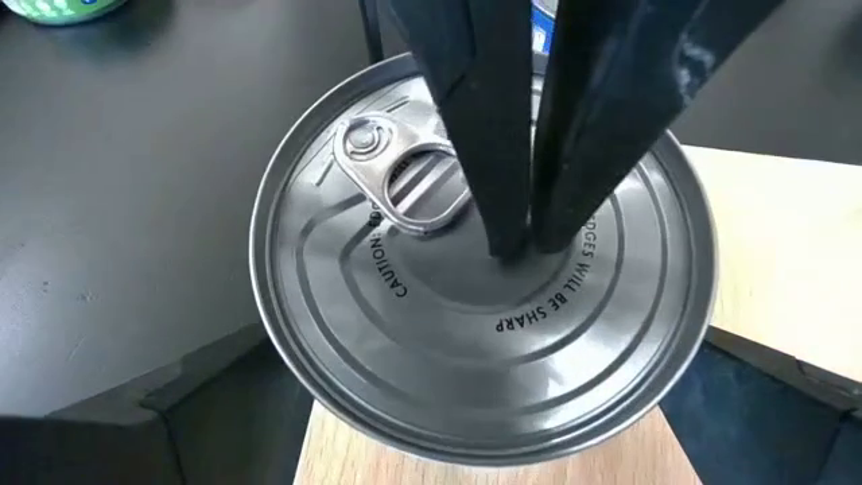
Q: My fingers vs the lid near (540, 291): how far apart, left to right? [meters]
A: Something like 0.010 meters to the right.
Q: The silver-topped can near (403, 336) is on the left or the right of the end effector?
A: Should be left.
